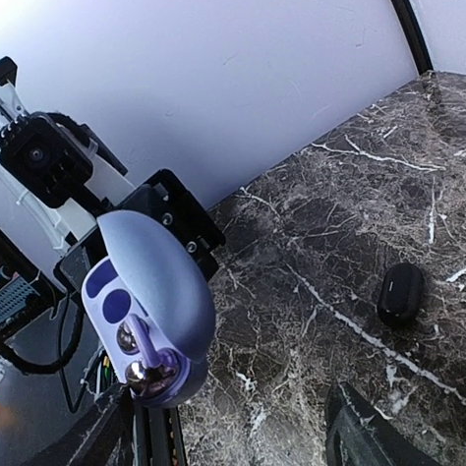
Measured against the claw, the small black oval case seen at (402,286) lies right.
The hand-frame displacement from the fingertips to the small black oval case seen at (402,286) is 15.3 cm right, 7.3 cm down and 16.0 cm forward.
